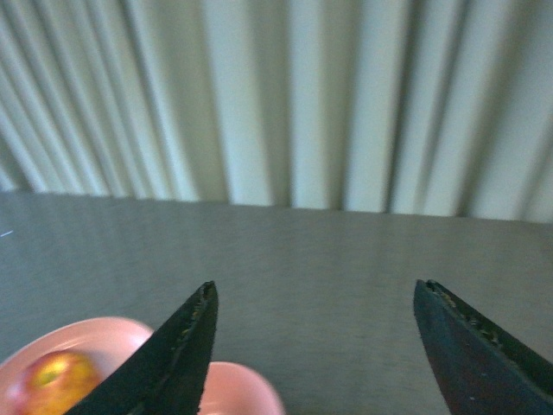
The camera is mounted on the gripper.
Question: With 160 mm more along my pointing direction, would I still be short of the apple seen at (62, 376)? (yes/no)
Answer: no

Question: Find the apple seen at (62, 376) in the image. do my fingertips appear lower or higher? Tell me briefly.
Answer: In the image, the fingertips appear higher than the apple seen at (62, 376).

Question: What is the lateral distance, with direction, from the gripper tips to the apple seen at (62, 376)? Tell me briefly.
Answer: 205 mm left or so.

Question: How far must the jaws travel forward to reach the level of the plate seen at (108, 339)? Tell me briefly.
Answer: I'd say 200 mm.

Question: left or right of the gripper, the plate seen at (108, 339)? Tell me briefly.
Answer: Going by the photo, left.

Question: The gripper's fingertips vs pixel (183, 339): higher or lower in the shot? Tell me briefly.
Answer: The gripper's fingertips are higher in the shot.

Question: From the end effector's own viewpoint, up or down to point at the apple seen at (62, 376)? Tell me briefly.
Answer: Go down.

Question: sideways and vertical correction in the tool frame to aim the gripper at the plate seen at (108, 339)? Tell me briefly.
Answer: Move 210 mm left and 266 mm down.

